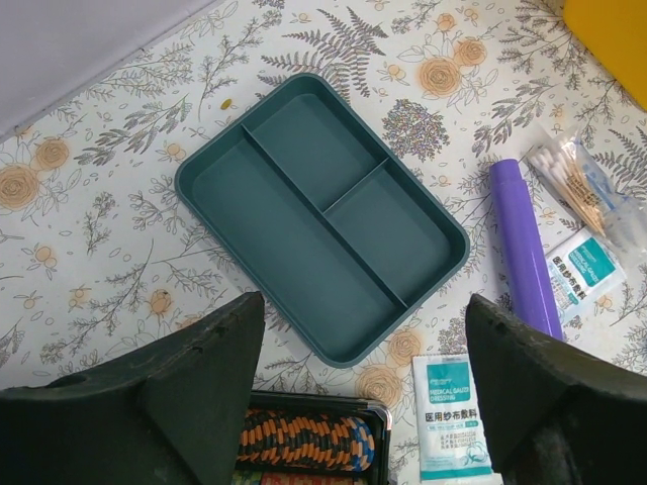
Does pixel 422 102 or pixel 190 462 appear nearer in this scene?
pixel 190 462

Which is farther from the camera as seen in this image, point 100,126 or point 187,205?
point 100,126

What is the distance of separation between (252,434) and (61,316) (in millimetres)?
192

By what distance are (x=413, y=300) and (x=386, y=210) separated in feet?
0.270

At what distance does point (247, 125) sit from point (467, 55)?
0.218 m

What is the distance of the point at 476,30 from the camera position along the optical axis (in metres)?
0.407

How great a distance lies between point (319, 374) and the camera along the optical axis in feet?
1.195

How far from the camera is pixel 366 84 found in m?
0.403

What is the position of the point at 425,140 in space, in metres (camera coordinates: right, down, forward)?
(0.094, -0.093, 0.392)

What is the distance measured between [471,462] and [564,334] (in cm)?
13.5

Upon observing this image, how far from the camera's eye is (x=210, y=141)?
0.369 metres

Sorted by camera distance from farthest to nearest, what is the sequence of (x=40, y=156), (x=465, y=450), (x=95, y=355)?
(x=40, y=156) > (x=95, y=355) > (x=465, y=450)

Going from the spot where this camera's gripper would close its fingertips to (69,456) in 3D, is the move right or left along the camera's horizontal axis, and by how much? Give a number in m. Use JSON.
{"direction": "left", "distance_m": 0.046}

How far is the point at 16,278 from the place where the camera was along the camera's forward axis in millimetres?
388

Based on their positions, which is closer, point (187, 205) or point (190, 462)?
point (190, 462)

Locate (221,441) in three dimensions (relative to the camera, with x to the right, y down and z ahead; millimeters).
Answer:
(-25, 49, 109)

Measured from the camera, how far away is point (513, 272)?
346 millimetres

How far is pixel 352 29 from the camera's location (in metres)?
0.412

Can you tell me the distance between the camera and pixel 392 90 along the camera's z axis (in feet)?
1.316

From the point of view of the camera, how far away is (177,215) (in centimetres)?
39.1

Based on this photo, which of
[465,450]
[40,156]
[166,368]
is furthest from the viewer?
[40,156]

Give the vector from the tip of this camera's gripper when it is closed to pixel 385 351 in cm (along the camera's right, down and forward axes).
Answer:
(4.0, 7.2, 21.6)

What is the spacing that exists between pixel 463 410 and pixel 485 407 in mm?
264

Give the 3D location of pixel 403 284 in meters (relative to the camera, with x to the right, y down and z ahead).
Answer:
(0.070, 0.036, 0.371)

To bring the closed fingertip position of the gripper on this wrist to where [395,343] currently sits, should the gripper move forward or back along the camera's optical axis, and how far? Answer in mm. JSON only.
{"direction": "forward", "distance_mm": 217}

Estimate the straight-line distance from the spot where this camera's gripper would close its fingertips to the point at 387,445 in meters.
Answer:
0.216

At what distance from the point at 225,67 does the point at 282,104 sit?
68 millimetres
